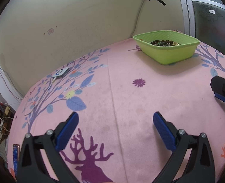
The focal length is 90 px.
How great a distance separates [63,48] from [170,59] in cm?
45.3

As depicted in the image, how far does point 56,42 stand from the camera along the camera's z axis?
13.24 inches

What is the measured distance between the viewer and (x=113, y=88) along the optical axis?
19.1 centimetres

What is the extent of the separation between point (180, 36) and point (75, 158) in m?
0.430

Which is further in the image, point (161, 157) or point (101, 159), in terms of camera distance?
point (101, 159)

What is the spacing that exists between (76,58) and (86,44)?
9.3 cm

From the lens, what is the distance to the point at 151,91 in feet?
0.505

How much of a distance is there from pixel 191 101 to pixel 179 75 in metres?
0.069

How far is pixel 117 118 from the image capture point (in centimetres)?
14.0

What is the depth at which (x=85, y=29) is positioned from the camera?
1.091 feet

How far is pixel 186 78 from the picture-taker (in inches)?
5.62

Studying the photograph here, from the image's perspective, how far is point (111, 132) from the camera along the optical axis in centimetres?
12.7

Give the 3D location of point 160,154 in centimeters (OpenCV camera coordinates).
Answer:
(5.8, 8.0, 8.2)

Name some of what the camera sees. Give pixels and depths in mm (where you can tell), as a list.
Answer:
- cable [54,78]
- lime-green plastic basket [170,53]: 155 mm
- pink patterned cloth [129,98]: 160 mm

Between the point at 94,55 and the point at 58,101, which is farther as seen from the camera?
the point at 94,55

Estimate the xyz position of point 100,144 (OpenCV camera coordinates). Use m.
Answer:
(-0.018, 0.078, 0.117)

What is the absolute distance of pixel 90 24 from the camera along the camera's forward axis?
0.322 metres

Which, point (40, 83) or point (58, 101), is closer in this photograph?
point (58, 101)
